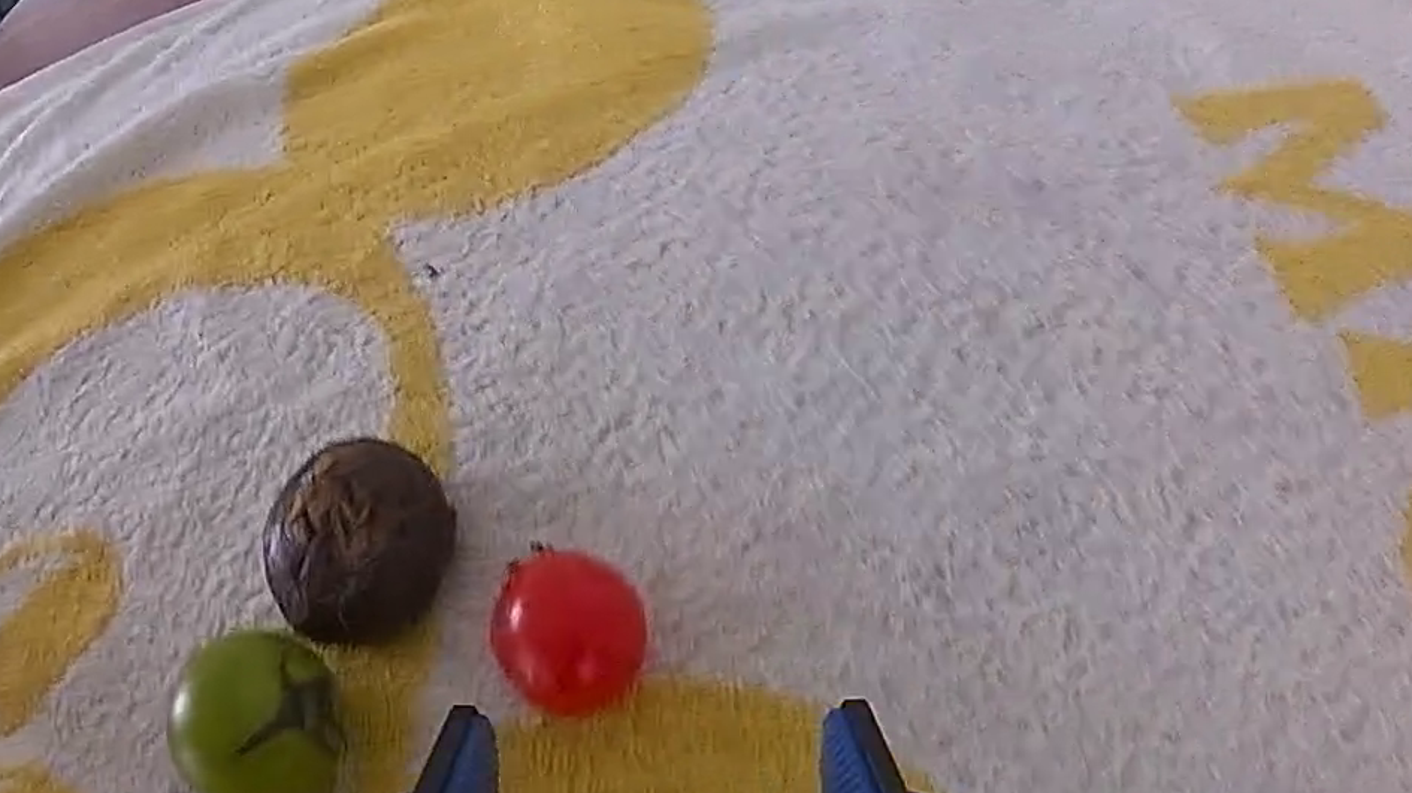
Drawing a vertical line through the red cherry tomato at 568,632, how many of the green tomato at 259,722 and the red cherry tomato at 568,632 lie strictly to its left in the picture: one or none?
one

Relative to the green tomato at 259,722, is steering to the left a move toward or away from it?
toward

